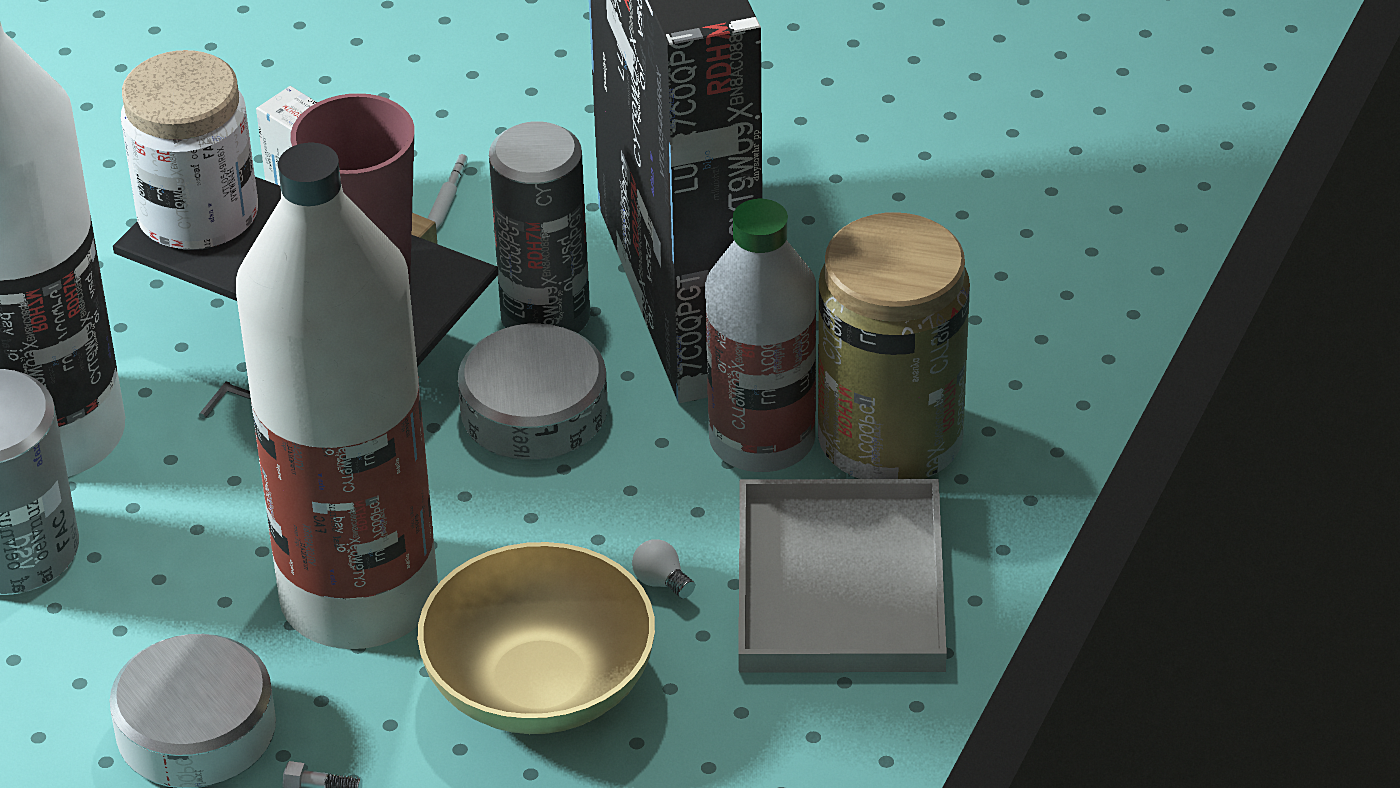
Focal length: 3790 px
**Question:** distance camera the bottle at (761, 345)
**Answer:** Approx. 2.09 meters

**Question:** Range to the can at (533, 391)?
**Answer:** Approx. 2.16 meters

**Question:** Please tell me the depth of the plug at (447, 192) as seen from the camera.
**Answer:** Approx. 2.32 meters

**Question:** What's the depth of the bowl at (536, 636) in this frame?
**Answer:** Approx. 2.06 meters

**Question:** What's the range from the camera to the spot at (238, 150)?
**Answer:** Approx. 2.17 meters

